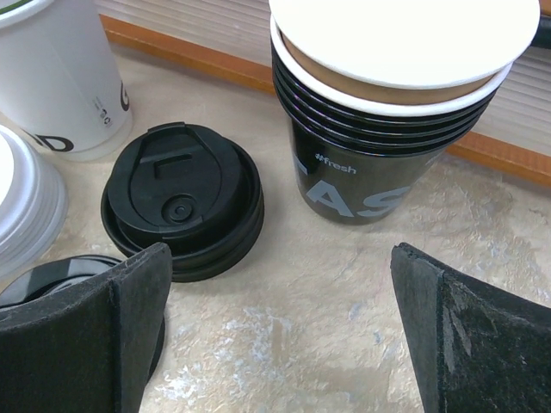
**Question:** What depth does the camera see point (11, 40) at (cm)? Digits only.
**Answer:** 16.4

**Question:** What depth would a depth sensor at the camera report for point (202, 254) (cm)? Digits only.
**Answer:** 18.6

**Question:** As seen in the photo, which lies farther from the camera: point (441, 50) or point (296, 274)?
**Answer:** point (296, 274)

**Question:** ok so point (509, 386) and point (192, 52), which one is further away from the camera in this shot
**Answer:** point (192, 52)

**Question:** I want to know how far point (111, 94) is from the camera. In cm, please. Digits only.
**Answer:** 22.8

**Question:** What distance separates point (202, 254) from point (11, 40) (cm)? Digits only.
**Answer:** 12.5

